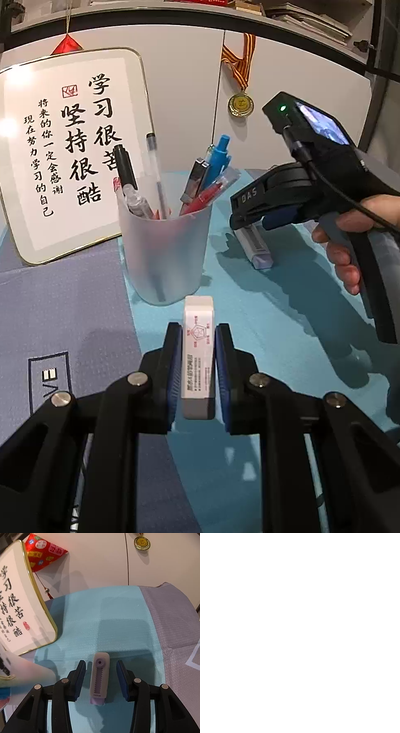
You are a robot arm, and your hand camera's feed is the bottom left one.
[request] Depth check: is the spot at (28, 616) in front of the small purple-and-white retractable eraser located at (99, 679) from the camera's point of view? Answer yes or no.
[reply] No.
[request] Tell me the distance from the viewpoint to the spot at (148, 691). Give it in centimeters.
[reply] Around 5.7 centimeters.
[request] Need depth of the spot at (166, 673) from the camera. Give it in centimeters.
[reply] The depth is 11.2 centimeters.
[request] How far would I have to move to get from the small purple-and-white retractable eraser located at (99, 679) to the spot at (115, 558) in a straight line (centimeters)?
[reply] approx 41.3 centimeters
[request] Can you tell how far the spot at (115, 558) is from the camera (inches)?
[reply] 11.6 inches.
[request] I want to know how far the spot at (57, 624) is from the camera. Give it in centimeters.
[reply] Its depth is about 20.4 centimeters.
